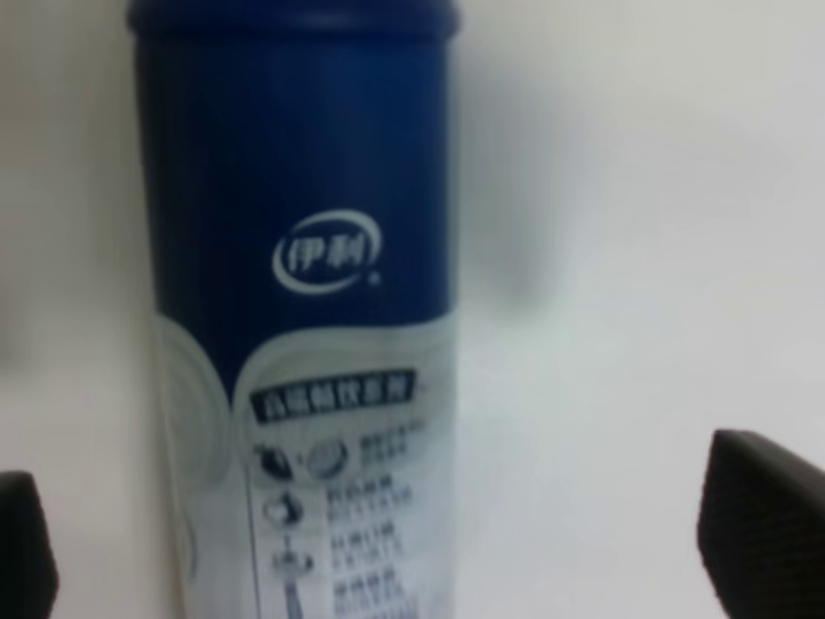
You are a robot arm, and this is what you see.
Measured end to end, the white oval logo is approximately 15 mm.
The real width of the white oval logo is roughly 10 mm.
From the viewpoint of this photo, the white oval logo is 104 mm away.
